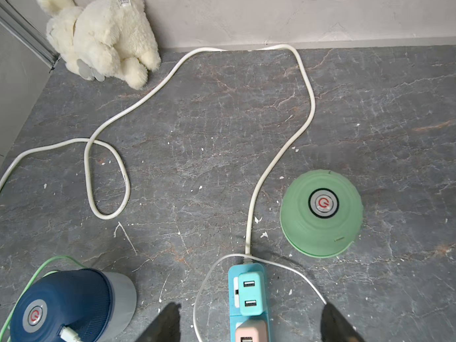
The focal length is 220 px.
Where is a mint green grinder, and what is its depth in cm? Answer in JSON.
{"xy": [322, 205], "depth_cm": 21.8}
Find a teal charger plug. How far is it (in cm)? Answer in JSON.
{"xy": [251, 294], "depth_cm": 23.7}
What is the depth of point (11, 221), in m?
0.425
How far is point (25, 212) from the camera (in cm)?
42.7
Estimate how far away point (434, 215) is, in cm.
29.9
